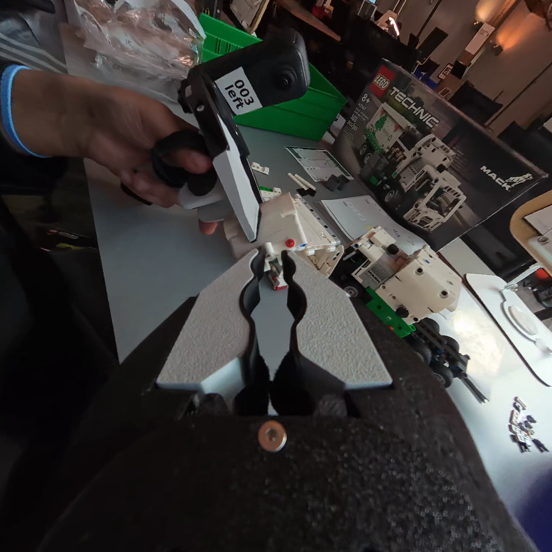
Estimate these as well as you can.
**From where this photo was taken, how far away is point column 321, row 24 (meters)?**
~2.516 m

**Relative to the camera, is point column 257, row 125 farther off than point column 228, row 352? True or false?**
true

**What's the camera's distance to point column 383, row 132 (meters)?**
~0.484 m

**So is point column 549, row 405 further from the camera than 0.2 m, would you say? True or false?**
true

**Which one is less deep in the scene, point column 377, row 255 or point column 515, row 153?**
point column 377, row 255

**Please estimate how far point column 321, row 24 lies from point column 228, row 352. (Unit: meters)**
~3.720 m

